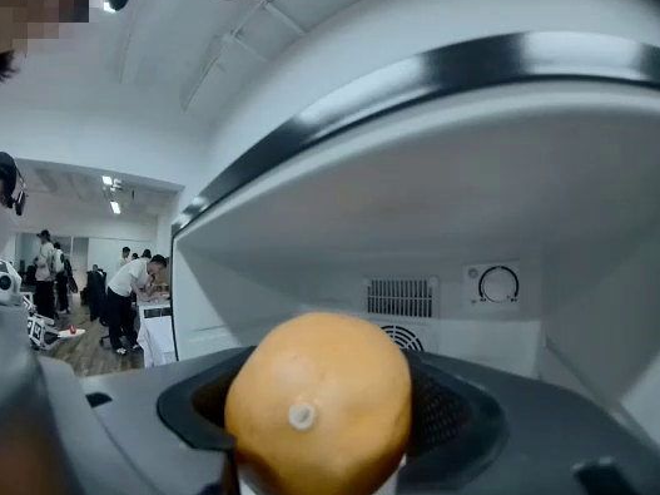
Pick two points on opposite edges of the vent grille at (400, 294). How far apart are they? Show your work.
Actual size ≈ 5.0 cm
Edges: (400, 278), (400, 316)
Size in the image = 316 − 278 = 38 px
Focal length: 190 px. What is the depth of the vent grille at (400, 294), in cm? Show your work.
Distance = focal length × actual size ÷ size in the image = 190 × 5.0 ÷ 38 = 25.0 cm
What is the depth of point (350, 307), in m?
0.284
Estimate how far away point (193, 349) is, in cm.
19.4
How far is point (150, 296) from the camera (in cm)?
204.7
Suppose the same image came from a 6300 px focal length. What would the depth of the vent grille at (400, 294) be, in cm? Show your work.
Distance = focal length × actual size ÷ size in the image = 6300 × 5.0 ÷ 38 = 828.9 cm
